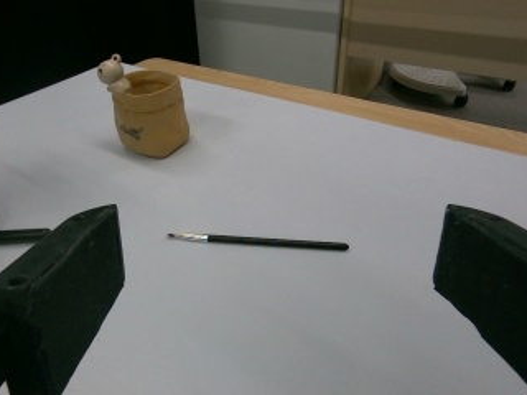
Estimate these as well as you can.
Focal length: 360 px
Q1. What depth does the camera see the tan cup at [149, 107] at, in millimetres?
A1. 368

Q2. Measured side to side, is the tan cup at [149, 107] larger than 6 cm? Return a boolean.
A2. True

